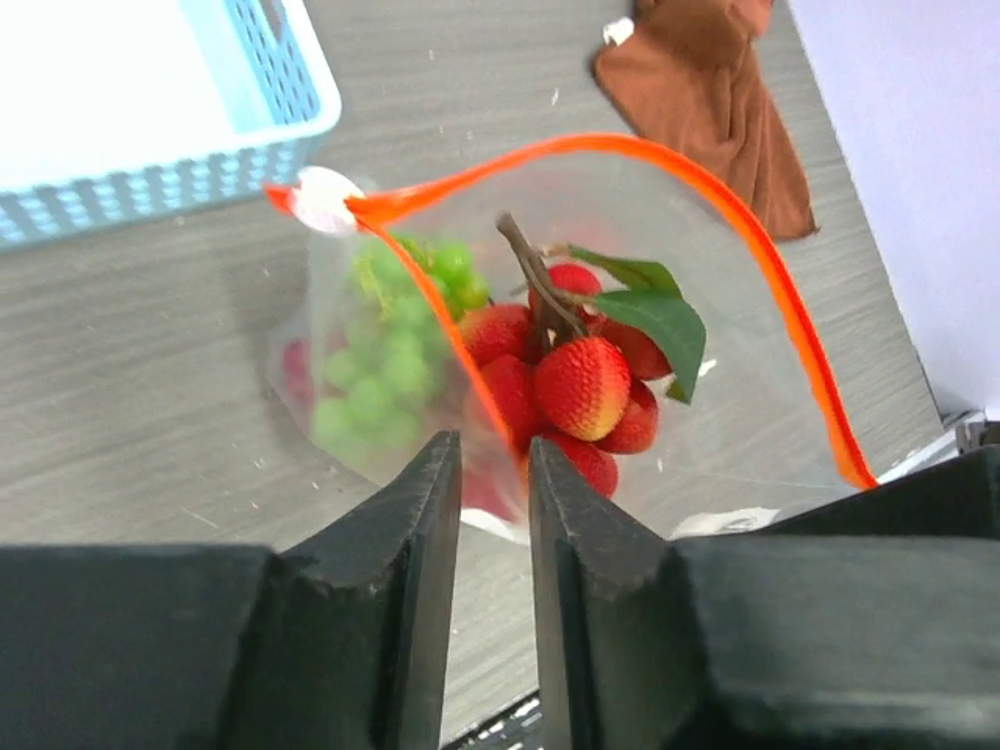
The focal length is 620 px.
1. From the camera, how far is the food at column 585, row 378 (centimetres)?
22.4 centimetres
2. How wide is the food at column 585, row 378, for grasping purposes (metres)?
0.035 metres
